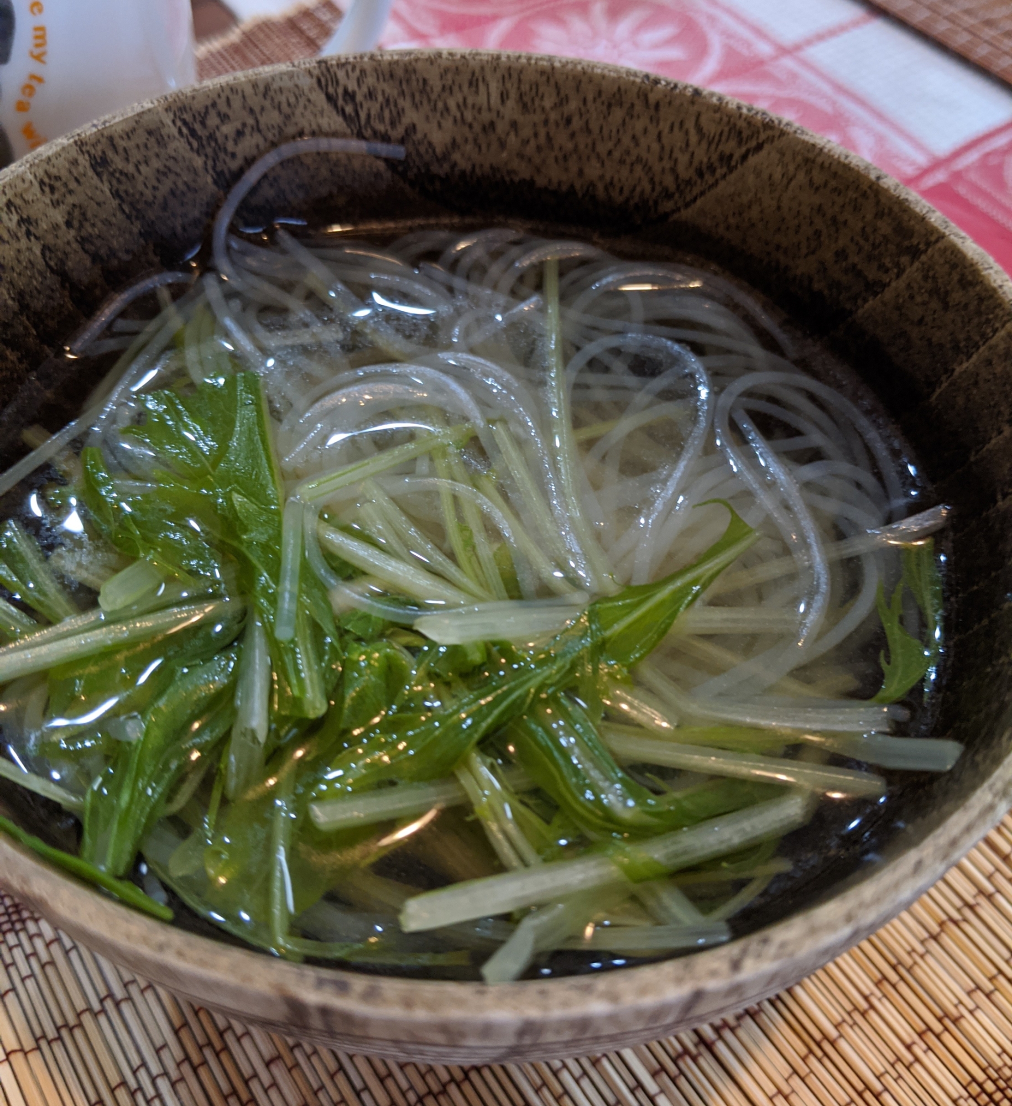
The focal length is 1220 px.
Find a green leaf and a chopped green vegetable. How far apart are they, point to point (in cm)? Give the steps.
Green leaf: pixel (525, 676), depth: about 14.1 cm
Chopped green vegetable: pixel (898, 636), depth: about 15.7 cm
Difference in the image plane: about 4.8 cm
Depth difference = 15.7 - 14.1 = 1.6 cm
Straight-line distance = sqrt(difference in the image plane^2 + depth difference^2) = sqrt(4.8^2 + 1.6^2) = 5.1 cm
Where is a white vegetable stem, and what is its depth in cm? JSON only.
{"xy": [603, 867], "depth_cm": 13.2}
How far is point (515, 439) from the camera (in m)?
0.173
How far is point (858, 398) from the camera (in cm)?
17.9
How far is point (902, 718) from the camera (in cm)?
15.1
